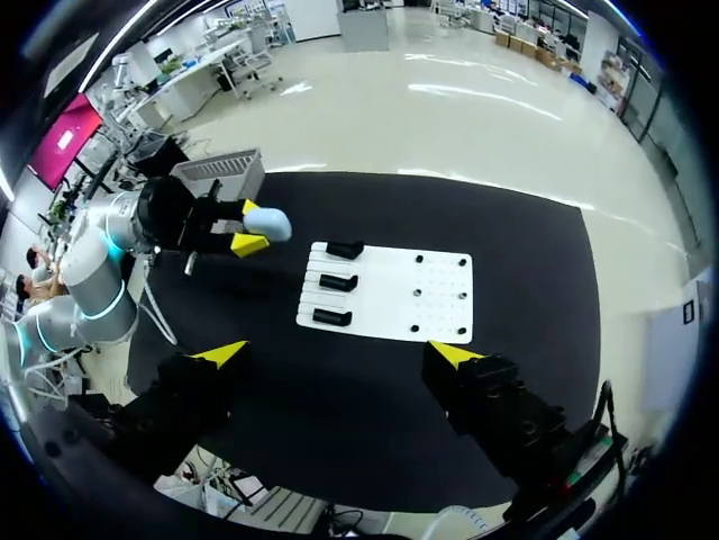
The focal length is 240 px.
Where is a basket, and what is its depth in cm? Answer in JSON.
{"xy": [219, 173], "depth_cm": 56.6}
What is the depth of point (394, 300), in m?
0.38
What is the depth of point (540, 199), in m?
0.41
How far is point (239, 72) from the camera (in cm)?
207.9
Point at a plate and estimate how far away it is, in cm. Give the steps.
Pixel: (382, 282)
Edge pixels: (382, 339), (391, 248)
Span in the image = sqrt((391 - 382)^2 + (339 - 248)^2) = 91 px
Real span: about 15.7 cm
Distance from the camera = focal length * real span / span in the image = 240 * 15.7 / 91 = 41.4 cm
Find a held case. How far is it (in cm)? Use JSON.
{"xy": [267, 225], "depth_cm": 23.5}
